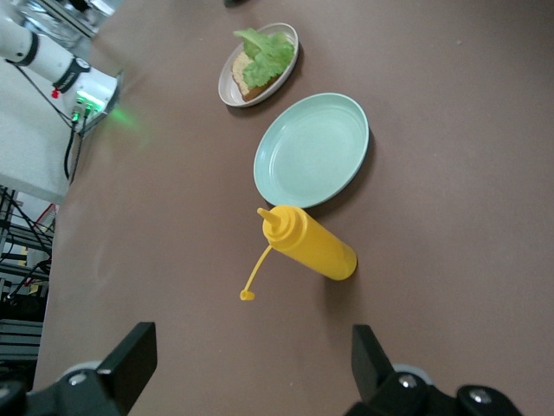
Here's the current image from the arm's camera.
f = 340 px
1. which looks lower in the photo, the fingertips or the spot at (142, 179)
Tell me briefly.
In the photo, the fingertips appear lower than the spot at (142, 179).
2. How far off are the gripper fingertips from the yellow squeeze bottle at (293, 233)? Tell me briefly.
The gap is 160 millimetres.
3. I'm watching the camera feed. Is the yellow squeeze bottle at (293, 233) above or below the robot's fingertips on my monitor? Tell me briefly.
The yellow squeeze bottle at (293, 233) appears above the robot's fingertips in the shot.
